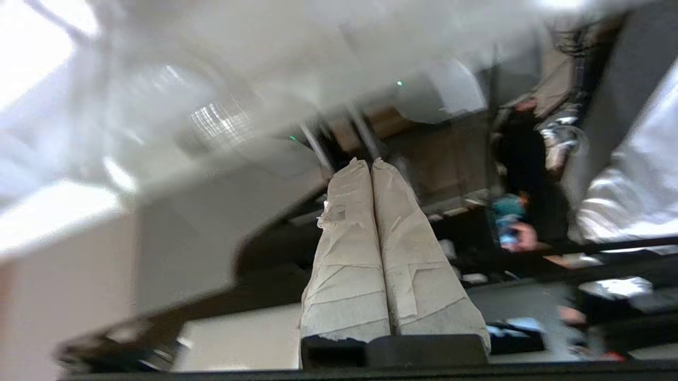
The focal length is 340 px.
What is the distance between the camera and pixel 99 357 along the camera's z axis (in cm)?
46.9

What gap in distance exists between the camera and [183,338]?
382mm

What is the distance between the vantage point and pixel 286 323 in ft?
1.067
